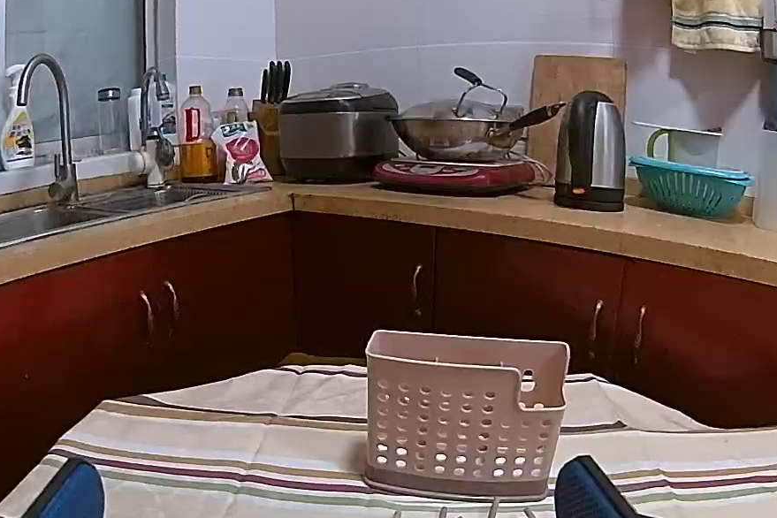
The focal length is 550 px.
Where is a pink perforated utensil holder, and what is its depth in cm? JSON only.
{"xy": [465, 416], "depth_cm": 46.8}
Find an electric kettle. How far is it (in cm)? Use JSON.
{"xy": [588, 133], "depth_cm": 90.1}
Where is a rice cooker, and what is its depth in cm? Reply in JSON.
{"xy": [338, 133], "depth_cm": 125.1}
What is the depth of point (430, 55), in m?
1.48
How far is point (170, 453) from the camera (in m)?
0.58
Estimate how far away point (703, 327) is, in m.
0.73
